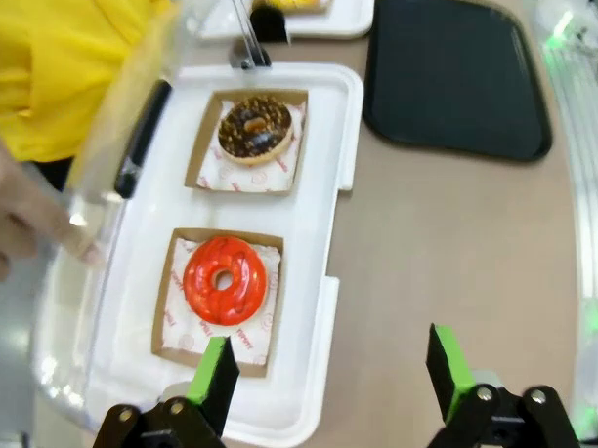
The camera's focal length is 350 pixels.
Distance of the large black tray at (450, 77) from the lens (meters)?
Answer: Approximately 0.437 meters.
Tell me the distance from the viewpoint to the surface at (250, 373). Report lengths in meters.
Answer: Roughly 0.336 meters.
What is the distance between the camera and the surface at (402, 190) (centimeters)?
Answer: 39.4 centimeters or so.
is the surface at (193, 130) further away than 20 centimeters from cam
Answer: Yes
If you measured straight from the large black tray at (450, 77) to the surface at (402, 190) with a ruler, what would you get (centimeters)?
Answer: They're about 19.8 centimeters apart.
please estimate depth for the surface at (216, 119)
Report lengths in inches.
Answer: Its depth is about 17.7 inches.
